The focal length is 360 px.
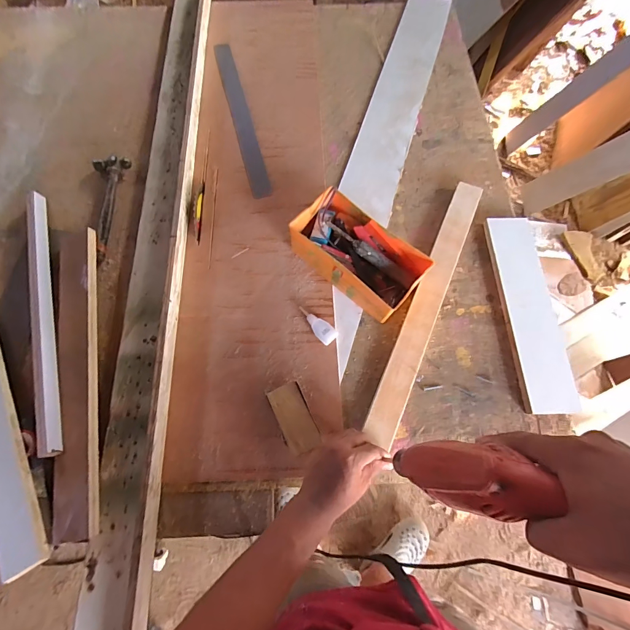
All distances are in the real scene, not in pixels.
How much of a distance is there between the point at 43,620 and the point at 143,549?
3.813 ft

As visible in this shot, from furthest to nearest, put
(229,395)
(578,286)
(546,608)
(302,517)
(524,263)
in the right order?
(578,286)
(546,608)
(524,263)
(229,395)
(302,517)

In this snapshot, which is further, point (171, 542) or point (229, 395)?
point (171, 542)

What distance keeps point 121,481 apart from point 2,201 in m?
0.685

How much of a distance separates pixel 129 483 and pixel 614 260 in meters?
1.920

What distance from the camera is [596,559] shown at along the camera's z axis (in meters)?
0.222

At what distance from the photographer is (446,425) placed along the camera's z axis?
0.591 m

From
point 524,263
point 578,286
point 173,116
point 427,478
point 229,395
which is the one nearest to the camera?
point 427,478

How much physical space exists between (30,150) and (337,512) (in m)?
0.959

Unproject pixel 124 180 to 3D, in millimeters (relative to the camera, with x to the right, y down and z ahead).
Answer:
(-408, -288, 760)

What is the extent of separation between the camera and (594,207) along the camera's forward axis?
5.189 ft

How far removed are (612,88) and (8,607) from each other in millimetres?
2931

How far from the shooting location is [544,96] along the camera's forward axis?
189.1 cm

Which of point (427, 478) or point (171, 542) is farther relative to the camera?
point (171, 542)

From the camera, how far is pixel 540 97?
1883 millimetres

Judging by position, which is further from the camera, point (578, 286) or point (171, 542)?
point (578, 286)

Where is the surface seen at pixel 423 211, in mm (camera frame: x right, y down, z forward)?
(227, -216, 744)

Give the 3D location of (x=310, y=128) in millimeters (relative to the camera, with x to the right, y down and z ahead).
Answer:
(-11, -429, 819)

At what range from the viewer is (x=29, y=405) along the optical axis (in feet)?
1.853

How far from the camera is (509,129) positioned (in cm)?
181.4

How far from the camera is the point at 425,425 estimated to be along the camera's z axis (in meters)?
0.596

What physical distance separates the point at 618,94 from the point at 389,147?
1.390 m

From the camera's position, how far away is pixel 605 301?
4.828 ft
